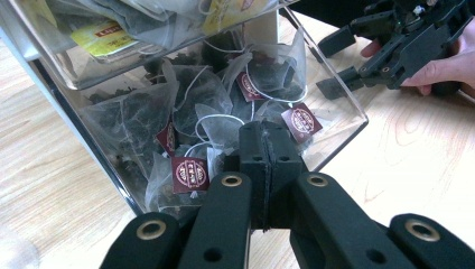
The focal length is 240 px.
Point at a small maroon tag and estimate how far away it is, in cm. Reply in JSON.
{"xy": [187, 172], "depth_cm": 9.7}
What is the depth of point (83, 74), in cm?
7.4
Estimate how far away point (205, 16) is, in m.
0.080
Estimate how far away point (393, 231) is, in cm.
5.6
